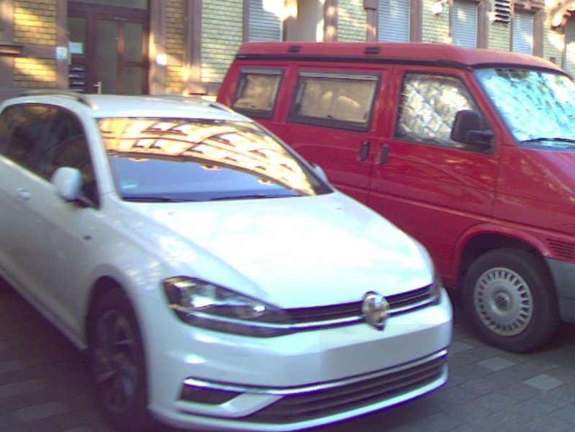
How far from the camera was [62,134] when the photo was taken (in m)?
4.38

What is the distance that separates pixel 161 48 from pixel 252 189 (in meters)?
7.58

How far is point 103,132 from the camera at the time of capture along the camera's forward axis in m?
3.98

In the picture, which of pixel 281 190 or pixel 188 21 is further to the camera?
pixel 188 21

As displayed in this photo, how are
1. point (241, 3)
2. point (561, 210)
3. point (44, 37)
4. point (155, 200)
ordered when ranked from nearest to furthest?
point (155, 200), point (561, 210), point (44, 37), point (241, 3)

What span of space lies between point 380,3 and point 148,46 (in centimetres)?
542

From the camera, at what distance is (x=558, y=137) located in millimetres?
4685

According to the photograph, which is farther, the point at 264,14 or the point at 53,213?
the point at 264,14

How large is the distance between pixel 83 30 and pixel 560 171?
314 inches

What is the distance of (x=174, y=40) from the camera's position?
1106cm

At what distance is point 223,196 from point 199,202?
211 mm

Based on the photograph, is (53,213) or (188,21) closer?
(53,213)

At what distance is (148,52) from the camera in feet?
36.0

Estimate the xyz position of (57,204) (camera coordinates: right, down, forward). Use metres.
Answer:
(-1.27, -0.06, 3.94)

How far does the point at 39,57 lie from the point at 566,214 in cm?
778

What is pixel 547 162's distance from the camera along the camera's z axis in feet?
14.6

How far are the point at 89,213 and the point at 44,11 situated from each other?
23.2ft

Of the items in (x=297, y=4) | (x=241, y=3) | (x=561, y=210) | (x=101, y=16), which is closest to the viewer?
(x=561, y=210)

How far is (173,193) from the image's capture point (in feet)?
12.2

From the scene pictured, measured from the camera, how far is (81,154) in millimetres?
4053

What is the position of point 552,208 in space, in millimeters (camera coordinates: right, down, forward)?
(1623, -46, 4420)

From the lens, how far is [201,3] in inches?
437

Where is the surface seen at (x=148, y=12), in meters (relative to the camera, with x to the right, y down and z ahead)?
(-2.19, -3.07, 10.90)
